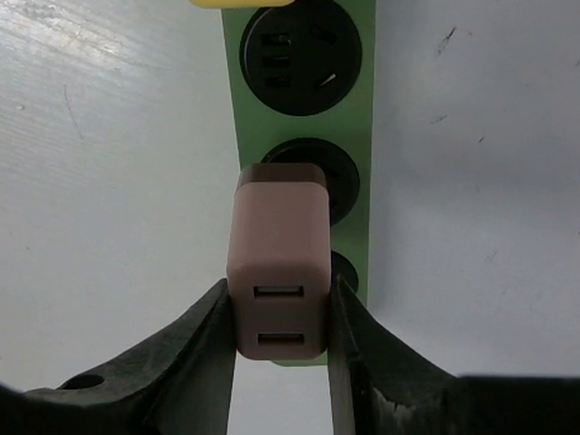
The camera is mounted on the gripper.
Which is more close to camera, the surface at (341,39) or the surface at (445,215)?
the surface at (341,39)
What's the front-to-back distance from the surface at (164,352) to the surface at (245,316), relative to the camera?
roughly 41 millimeters
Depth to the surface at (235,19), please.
roughly 144 millimeters
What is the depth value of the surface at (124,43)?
roughly 176 millimeters
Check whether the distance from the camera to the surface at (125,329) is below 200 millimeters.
nope
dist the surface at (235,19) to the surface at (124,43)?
roughly 53 millimeters
